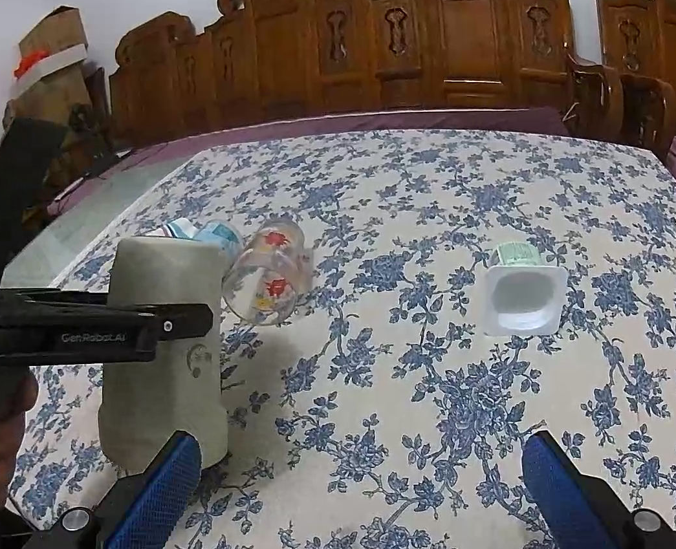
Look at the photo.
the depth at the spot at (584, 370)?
That's 25.0 centimetres.
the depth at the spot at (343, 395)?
That's 27.9 centimetres.
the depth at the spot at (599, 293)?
That's 30.7 centimetres.
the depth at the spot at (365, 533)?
That's 19.4 centimetres.
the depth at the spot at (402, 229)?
That's 44.3 centimetres.
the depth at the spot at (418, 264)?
That's 38.7 centimetres.
